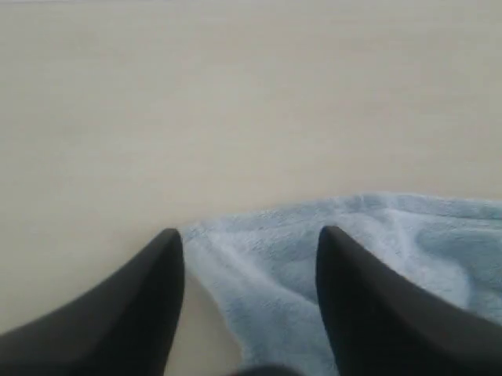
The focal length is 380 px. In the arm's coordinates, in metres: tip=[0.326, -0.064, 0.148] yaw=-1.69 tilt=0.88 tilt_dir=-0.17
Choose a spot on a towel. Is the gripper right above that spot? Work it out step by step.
Towel: at (253, 258)
Where the gripper would land: (237, 338)
Offset right in the picture ≈ 0.012 m
Offset up in the picture ≈ 0.054 m
Picture right, in the arm's axes = (cos(yaw), sin(yaw)) = (cos(-1.69), sin(-1.69)) = (-0.119, -0.993)
Picture up, in the arm's axes = (-sin(yaw), cos(yaw)) = (0.993, -0.119)
Move = offset right × picture right + offset up × picture up = 0.012 × (-0.119, -0.993) + 0.054 × (0.993, -0.119) = (0.052, -0.018) m
Target = tip + move = (0.326, -0.064) + (0.052, -0.018) = (0.378, -0.082) m
Distance to move = √(0.052² + (-0.018)²) = 0.055 m
Lined up (within 0.02 m)? 0.055 ≥ 0.02, so no
